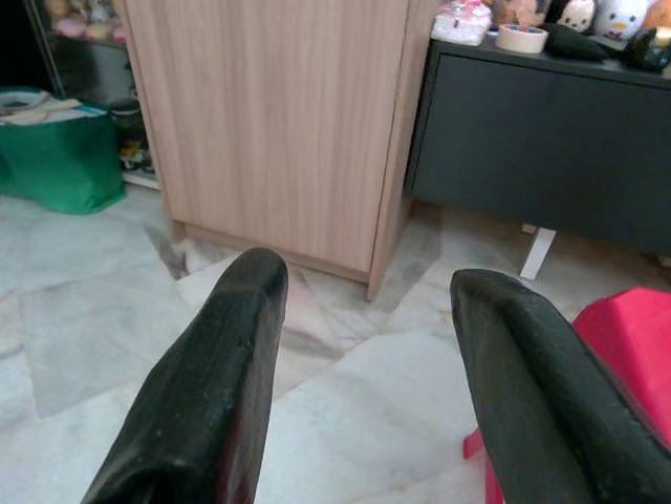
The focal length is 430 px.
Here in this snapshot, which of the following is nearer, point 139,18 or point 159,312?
point 139,18

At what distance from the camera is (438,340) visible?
38.16 inches

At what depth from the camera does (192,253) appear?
1147 millimetres

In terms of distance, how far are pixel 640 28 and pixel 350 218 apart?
79.6 centimetres

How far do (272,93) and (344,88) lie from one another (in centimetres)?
15.2

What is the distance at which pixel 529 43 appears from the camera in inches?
32.23

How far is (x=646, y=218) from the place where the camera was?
0.89m

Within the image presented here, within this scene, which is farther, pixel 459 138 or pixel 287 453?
pixel 459 138

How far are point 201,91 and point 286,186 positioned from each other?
26.1 cm

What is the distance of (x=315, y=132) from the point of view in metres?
0.84

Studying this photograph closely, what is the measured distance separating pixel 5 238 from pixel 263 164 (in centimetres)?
78.7

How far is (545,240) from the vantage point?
107.4 cm

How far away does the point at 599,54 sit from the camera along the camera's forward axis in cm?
82.4

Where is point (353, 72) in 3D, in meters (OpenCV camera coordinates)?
(0.026, -0.315, 0.751)

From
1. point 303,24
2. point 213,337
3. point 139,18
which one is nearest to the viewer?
point 213,337

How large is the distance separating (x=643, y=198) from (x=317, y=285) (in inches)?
29.23

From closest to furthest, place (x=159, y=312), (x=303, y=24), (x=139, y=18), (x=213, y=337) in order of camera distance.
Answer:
(x=213, y=337) → (x=303, y=24) → (x=139, y=18) → (x=159, y=312)

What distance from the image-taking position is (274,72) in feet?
2.63

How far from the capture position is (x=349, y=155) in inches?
33.37

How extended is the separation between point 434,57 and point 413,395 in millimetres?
679

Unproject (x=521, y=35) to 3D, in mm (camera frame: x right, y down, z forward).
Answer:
(352, -415, 813)

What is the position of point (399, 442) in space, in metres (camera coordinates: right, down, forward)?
(0.112, 0.353, 0.777)
